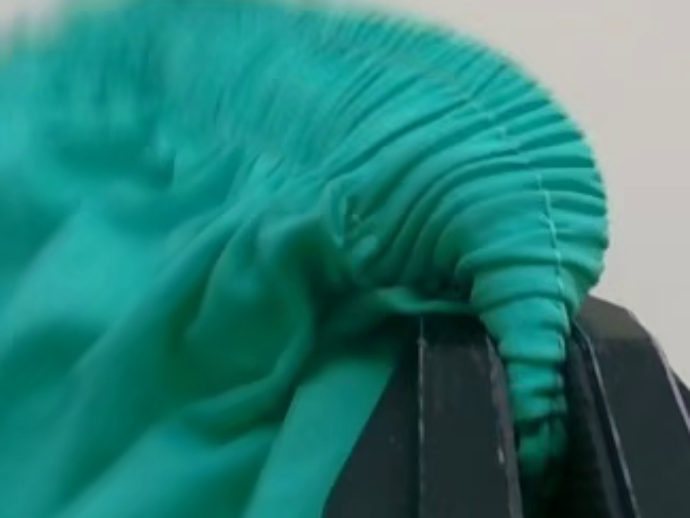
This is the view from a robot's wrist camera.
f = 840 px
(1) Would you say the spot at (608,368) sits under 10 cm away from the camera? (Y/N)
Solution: Y
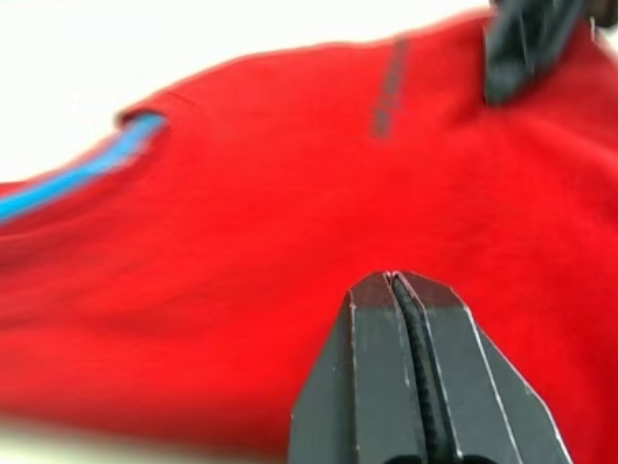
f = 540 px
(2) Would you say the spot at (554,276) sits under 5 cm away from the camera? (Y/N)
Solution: N
